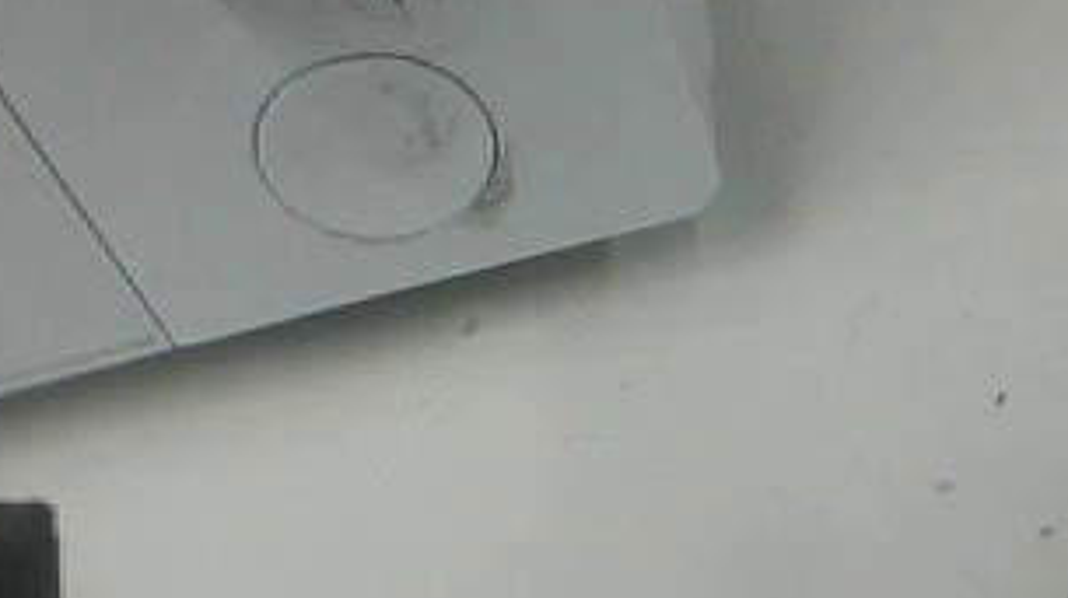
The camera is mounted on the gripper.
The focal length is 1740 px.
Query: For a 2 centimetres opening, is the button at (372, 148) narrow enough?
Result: No
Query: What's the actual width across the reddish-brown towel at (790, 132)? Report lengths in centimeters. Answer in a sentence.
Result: This image doesn't seem to have a reddish-brown towel in it.
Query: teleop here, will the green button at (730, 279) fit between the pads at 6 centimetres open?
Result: I can't find the green button in this picture.
